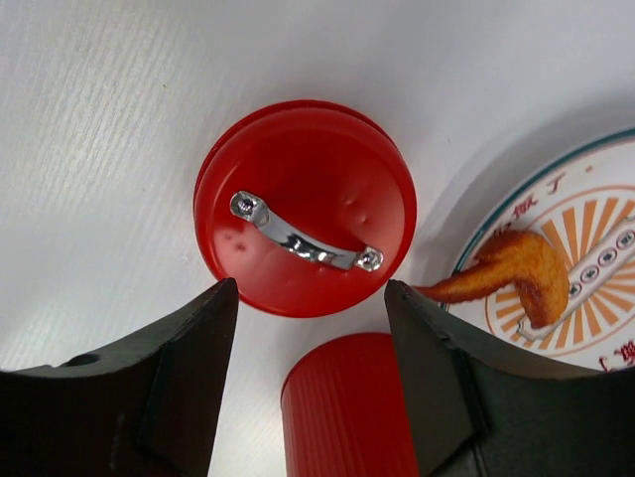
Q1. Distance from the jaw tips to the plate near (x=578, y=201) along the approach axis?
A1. The plate near (x=578, y=201) is 0.075 m ahead.

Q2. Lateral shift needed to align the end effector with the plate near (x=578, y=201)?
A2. It comes to 0.147 m right.

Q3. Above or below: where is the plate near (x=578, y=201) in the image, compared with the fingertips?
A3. In the image, the plate near (x=578, y=201) is above the fingertips.

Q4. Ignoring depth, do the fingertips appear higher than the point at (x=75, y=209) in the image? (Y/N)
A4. N.

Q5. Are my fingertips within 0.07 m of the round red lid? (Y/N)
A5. Y

